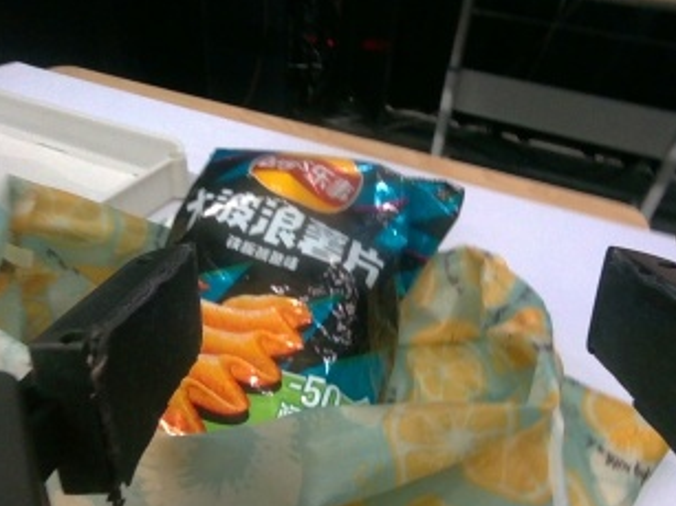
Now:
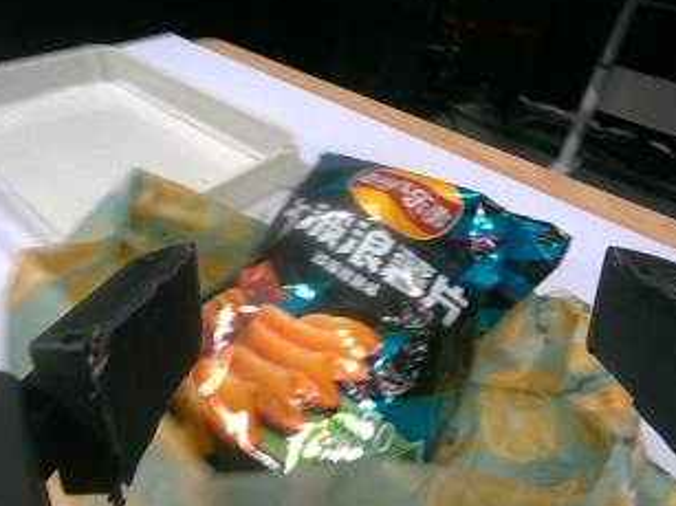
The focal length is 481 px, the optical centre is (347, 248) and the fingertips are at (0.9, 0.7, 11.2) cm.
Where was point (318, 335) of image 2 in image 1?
[245, 316]
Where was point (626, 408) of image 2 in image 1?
[540, 322]
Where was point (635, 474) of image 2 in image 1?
[560, 371]
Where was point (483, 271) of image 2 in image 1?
[392, 235]
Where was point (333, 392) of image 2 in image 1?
[271, 368]
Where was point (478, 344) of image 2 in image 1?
[400, 307]
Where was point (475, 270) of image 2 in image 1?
[385, 234]
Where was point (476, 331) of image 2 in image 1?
[396, 294]
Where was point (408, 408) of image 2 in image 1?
[348, 368]
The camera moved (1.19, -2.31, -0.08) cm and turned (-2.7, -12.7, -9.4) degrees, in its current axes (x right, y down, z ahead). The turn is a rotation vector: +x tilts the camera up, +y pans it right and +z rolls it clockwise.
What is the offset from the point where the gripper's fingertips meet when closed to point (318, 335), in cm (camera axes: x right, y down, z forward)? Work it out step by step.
In image 1: (245, 316)
Lens distortion: small
With the camera's turn undone = (245, 316) rotated by (2.7, 12.7, 9.4) degrees = (345, 283)
Disparity in y = 283 − 335 = -52 px
Pixels from centre = 283 − 248 = 35 px
Depth = (focal length × move down − pixels from centre × move ahead) / disparity = (481 × (-2.31) − 35 × (-0.08)) / (-52) = (-1111.11 − (-2.8)) / (-52) = -1108.31 / (-52) = 21.3 cm
Right of the camera = (x − centre x) × depth / focal length = (318 − 347) × 21.3 / 481 = -1.3 cm
Down from the camera = (y − centre y) × depth / focal length = (335 − 248) × 21.3 / 481 = 3.9 cm
From the fingertips = (right, down, depth) − fingertips = (-1.3, 3.9, 21.3) − (0.9, 0.7, 11.2) = (-2.2, 3.2, 10.1) cm
If I closed now, would that point be between the fingertips? no
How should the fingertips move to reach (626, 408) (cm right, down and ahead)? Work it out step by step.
In image 1: (540, 322)
Lens distortion: small
With the camera's turn undone = (540, 322) rotated by (2.7, 12.7, 9.4) degrees = (660, 350)
Disparity in y = 350 − 408 = -58 px
Pixels from centre = 350 − 248 = 102 px
Depth = (focal length × move down − pixels from centre × move ahead) / disparity = (481 × (-2.31) − 102 × (-0.08)) / (-58) = (-1111.11 − (-8.16)) / (-58) = -1102.95 / (-58) = 19.0 cm
Right of the camera ≈ 11.2 cm
Down from the camera ≈ 6.4 cm
From the fingertips = (right, down, depth) − fingertips = (11.2, 6.4, 19.0) − (0.9, 0.7, 11.2) = (10.3, 5.7, 7.8) cm
If I closed now, would that point be between the fingertips? no
